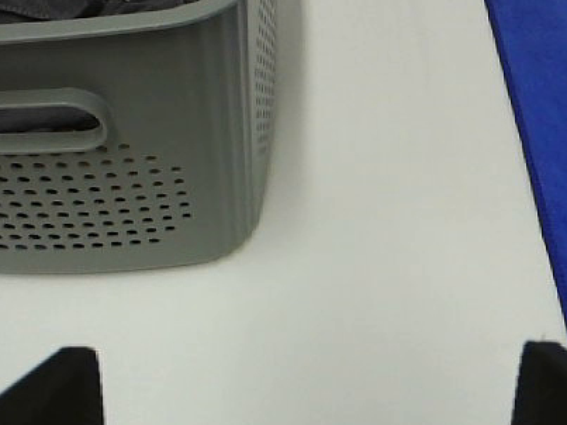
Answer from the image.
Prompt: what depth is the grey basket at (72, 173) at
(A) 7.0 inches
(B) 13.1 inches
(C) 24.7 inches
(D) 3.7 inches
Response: (B)

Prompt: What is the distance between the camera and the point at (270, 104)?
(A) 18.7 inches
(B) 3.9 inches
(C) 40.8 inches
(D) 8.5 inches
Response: (A)

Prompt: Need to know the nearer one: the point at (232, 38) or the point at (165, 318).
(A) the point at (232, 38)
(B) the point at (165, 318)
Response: (A)

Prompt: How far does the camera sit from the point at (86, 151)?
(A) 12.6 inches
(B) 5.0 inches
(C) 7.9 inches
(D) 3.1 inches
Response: (A)

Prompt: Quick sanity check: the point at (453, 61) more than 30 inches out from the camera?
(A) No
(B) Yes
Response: (A)

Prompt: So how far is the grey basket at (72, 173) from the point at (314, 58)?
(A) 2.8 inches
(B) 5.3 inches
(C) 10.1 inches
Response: (C)

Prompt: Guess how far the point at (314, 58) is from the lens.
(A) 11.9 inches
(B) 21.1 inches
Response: (B)

